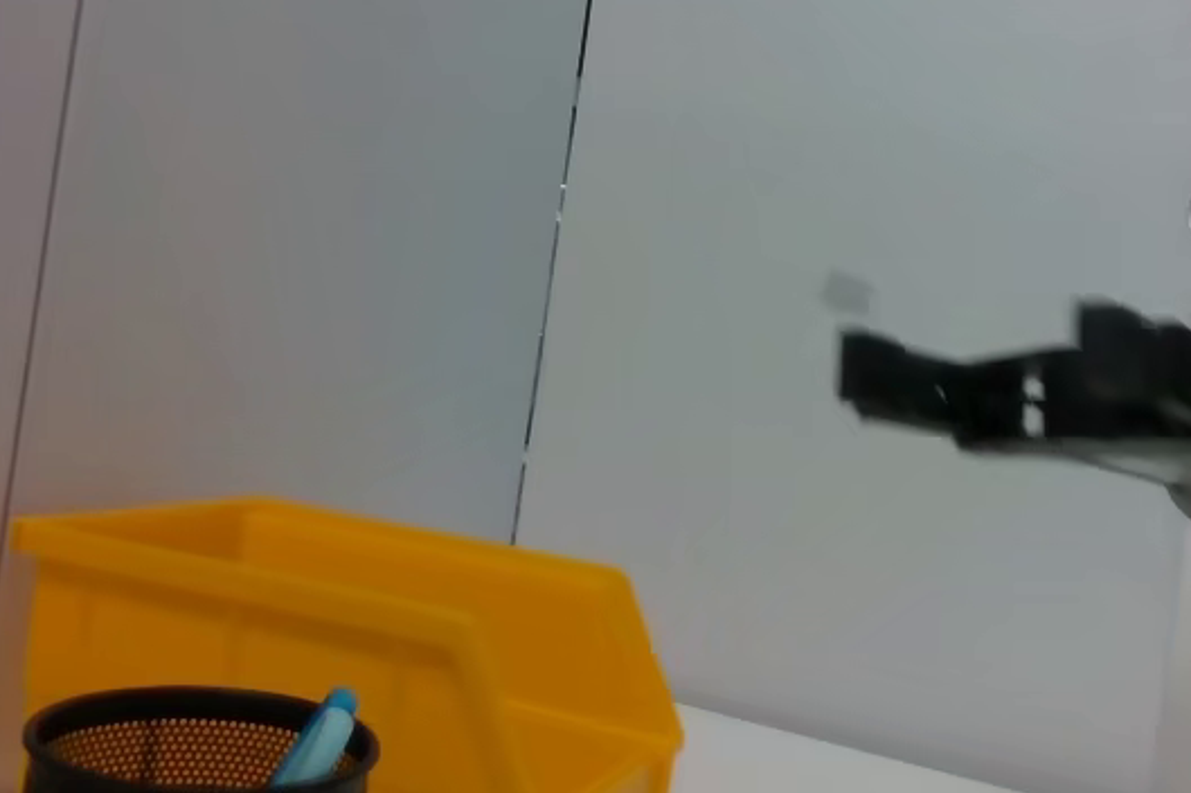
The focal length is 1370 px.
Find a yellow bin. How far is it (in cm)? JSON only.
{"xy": [169, 598], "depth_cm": 47.2}
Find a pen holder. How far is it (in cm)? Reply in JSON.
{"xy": [120, 780], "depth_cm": 29.8}
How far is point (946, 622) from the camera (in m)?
0.82
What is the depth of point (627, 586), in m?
0.56
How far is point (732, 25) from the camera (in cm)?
88.0
